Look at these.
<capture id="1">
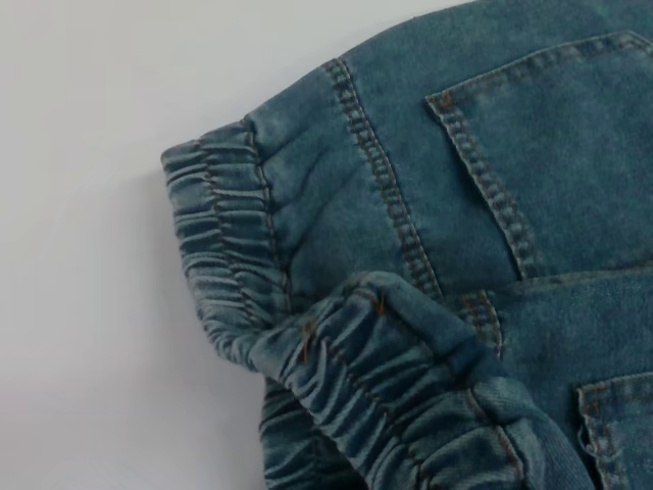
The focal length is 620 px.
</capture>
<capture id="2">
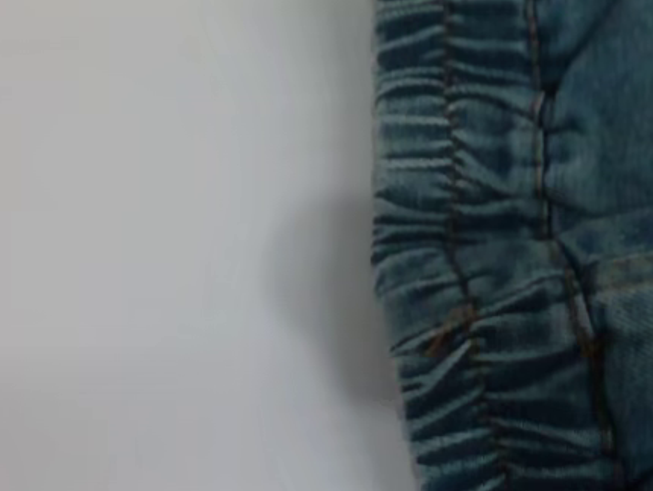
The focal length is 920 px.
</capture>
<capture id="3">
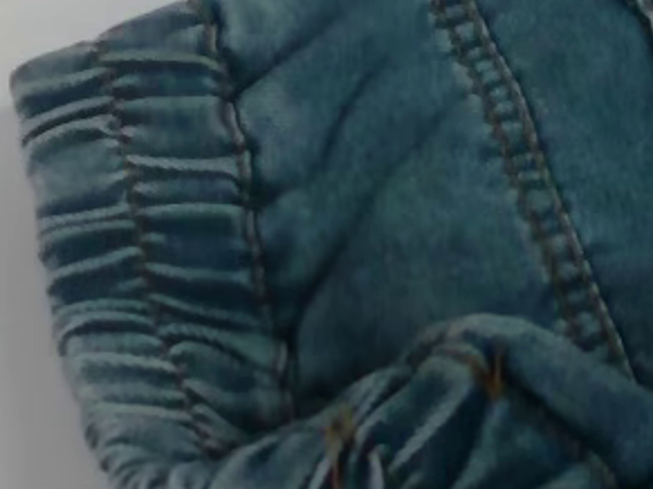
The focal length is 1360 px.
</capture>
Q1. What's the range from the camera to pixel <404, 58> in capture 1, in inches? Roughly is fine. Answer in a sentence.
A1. The distance between the camera and pixel <404, 58> in capture 1 comes out to 11 inches.

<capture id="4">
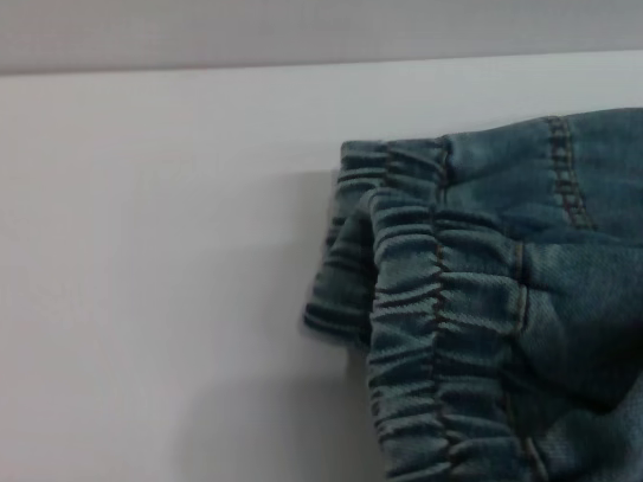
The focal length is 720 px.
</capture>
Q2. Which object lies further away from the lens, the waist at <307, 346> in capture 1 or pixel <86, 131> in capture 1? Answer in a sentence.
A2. Of the waist at <307, 346> in capture 1 and pixel <86, 131> in capture 1, the one with the larger depth is pixel <86, 131> in capture 1.

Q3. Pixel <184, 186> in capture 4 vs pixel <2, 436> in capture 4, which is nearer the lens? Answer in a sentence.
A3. Checking pixel <184, 186> in capture 4 against pixel <2, 436> in capture 4, the one with less depth is pixel <2, 436> in capture 4.

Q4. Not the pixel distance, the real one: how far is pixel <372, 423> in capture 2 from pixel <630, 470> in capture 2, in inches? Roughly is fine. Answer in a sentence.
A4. The distance separating pixel <372, 423> in capture 2 and pixel <630, 470> in capture 2 is roughly 2 inches.

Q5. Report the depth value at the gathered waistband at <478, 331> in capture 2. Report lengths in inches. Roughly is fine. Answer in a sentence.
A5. Judging by eye, the gathered waistband at <478, 331> in capture 2 is 8 inches from the camera.

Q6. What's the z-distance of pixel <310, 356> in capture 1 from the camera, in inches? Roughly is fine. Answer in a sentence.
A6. From where the picture was taken, pixel <310, 356> in capture 1 is about 9 inches away.

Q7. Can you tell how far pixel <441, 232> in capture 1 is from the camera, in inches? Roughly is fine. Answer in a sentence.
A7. The estimated depth of pixel <441, 232> in capture 1 from the camera is 10 inches.

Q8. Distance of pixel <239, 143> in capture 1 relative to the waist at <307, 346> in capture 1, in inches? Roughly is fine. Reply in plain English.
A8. Straight-line distance, the waist at <307, 346> in capture 1 to pixel <239, 143> in capture 1: 4 inches.

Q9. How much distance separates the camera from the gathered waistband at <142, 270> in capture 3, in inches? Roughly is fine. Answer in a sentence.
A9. From where the picture was taken, the gathered waistband at <142, 270> in capture 3 is about 10 inches away.

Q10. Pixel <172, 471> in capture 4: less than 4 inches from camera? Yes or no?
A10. No

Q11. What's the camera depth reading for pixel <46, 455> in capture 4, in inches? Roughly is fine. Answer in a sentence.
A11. Along the camera's viewing axis, pixel <46, 455> in capture 4 is 8 inches out.

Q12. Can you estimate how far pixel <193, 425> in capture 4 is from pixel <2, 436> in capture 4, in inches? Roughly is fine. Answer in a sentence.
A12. Pixel <2, 436> in capture 4 and pixel <193, 425> in capture 4 are 2 inches apart.

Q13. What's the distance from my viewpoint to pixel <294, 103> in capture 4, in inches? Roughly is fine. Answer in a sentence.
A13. Looking through the camera, pixel <294, 103> in capture 4 is about 12 inches away.

